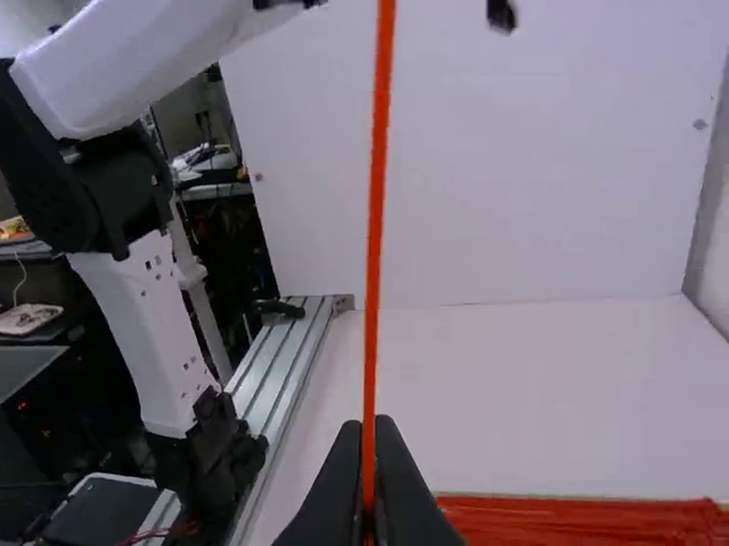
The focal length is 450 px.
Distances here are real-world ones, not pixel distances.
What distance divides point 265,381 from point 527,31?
67.2cm

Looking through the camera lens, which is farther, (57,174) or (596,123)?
(596,123)

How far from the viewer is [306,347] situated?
30.86 inches

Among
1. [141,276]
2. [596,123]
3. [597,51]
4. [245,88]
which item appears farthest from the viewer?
[245,88]

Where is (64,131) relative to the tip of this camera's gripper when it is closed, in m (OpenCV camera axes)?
(-0.191, -0.128, 0.184)

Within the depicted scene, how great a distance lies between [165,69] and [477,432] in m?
0.555

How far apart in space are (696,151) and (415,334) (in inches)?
21.63

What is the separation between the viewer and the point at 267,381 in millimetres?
714

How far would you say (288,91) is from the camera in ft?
2.463

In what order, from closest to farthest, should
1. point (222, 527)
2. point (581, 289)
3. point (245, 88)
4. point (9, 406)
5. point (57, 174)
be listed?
point (57, 174)
point (222, 527)
point (245, 88)
point (581, 289)
point (9, 406)

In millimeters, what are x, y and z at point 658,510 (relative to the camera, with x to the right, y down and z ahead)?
(311, 246, 469)

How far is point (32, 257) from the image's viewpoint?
1490mm

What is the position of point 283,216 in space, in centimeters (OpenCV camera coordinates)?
(-16.0, -11.9, 86.6)

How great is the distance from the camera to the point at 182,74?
26.0cm

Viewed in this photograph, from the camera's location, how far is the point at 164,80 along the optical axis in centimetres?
25.9

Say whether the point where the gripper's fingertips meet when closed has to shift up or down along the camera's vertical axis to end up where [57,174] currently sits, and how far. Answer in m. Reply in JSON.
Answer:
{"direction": "up", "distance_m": 0.101}

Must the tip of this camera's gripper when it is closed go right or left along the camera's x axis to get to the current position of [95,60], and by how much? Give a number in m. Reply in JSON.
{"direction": "left", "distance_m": 0.155}

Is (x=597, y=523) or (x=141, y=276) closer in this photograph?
(x=141, y=276)

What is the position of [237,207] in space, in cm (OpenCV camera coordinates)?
(-54.8, -30.2, 190.7)

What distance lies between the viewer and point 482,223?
814 mm

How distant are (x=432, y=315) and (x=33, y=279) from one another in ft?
4.741

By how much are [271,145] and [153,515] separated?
598mm

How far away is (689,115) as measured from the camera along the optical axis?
26.98 inches

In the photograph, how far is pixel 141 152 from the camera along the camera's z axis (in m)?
0.344

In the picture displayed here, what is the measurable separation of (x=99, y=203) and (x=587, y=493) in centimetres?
56.6

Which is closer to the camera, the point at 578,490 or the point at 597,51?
the point at 578,490

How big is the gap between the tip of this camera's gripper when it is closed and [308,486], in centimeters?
53.7
